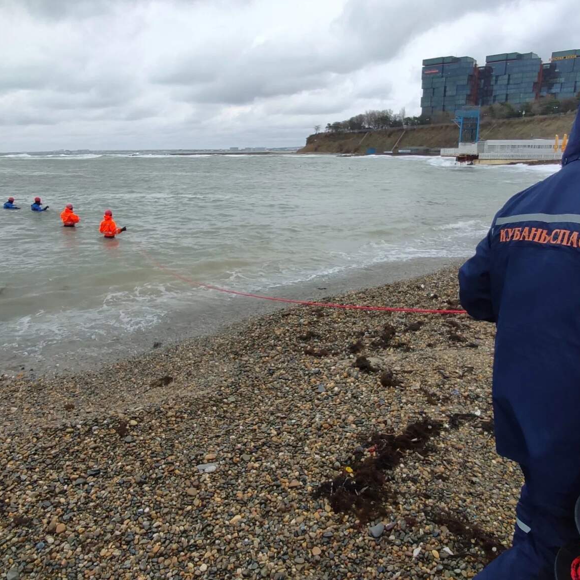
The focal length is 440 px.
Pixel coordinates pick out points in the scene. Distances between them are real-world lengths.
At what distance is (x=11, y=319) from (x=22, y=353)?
81.4 inches

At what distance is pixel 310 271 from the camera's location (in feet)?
40.8

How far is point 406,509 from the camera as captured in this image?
326 cm

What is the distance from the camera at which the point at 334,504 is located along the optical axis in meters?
3.34

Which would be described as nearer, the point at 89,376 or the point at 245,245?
the point at 89,376

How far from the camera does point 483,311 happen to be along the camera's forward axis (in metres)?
2.11

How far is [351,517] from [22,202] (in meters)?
32.2

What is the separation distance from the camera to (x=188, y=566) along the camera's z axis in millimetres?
2919

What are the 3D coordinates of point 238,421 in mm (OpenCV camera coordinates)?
(-529, 1348, 4555)

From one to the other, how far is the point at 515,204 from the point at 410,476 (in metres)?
2.60

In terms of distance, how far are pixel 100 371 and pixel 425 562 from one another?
211 inches

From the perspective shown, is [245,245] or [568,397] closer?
[568,397]

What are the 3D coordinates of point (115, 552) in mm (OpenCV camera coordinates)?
(-1201, 1802, 3064)

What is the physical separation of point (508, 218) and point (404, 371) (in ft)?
13.2

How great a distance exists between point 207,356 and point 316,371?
195 cm

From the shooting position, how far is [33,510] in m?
3.49

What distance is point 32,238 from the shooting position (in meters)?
17.4

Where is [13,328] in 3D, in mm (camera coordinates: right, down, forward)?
(-5352, 735, 8623)

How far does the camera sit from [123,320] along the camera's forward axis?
8916 mm

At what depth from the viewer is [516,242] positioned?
5.56ft

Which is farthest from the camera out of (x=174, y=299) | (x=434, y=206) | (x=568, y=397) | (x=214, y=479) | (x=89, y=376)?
(x=434, y=206)

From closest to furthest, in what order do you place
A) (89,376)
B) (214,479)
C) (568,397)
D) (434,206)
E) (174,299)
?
(568,397) → (214,479) → (89,376) → (174,299) → (434,206)
